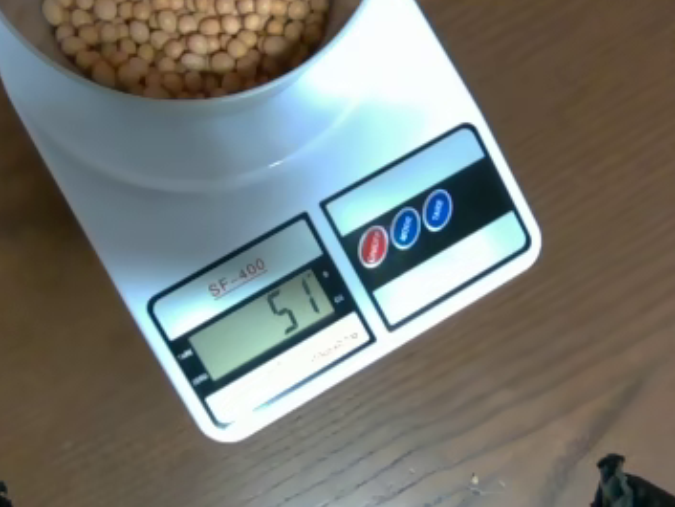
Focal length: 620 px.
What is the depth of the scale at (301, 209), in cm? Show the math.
Actual size ≈ 15.0 cm
Edge pixels: (74, 210), (419, 12)
Size in pixels = √((419 - 74)² + (210 - 12)²) = 398 px
Depth = focal length · actual size / size in pixels = 620 · 15.0 / 398 = 23.4 cm
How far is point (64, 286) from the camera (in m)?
0.241
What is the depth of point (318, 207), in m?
0.231
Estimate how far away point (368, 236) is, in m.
0.234
